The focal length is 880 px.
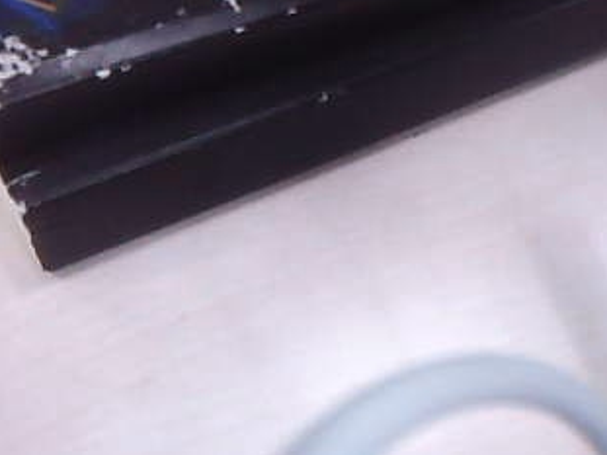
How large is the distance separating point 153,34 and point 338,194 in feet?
0.217

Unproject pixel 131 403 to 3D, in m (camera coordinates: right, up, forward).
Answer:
(-0.039, -0.040, 0.210)

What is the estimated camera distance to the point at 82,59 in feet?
0.630

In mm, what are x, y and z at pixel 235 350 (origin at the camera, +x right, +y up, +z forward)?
(-16, -30, 218)

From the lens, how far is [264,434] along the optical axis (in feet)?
0.686

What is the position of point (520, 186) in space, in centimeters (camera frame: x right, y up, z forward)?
(6.1, 1.2, 24.6)

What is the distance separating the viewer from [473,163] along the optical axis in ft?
0.815

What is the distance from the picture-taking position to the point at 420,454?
21.0 cm

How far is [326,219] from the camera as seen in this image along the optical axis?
0.236m

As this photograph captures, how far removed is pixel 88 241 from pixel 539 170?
12.2 centimetres

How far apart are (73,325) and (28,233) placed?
25 mm

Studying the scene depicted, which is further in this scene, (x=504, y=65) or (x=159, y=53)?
(x=504, y=65)

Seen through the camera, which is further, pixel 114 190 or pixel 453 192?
pixel 453 192

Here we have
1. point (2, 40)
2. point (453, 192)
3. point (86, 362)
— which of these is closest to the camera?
point (2, 40)

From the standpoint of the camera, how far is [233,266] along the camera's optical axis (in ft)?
0.746

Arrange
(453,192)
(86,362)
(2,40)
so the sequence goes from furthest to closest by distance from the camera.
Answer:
(453,192), (86,362), (2,40)

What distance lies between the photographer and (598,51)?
268mm

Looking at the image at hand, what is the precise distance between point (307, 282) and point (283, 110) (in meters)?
0.043

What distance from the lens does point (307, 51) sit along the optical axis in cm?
21.6

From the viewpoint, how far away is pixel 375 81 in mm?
224

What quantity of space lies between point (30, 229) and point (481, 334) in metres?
0.109

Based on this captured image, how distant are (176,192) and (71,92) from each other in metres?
0.037

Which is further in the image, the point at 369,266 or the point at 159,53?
the point at 369,266
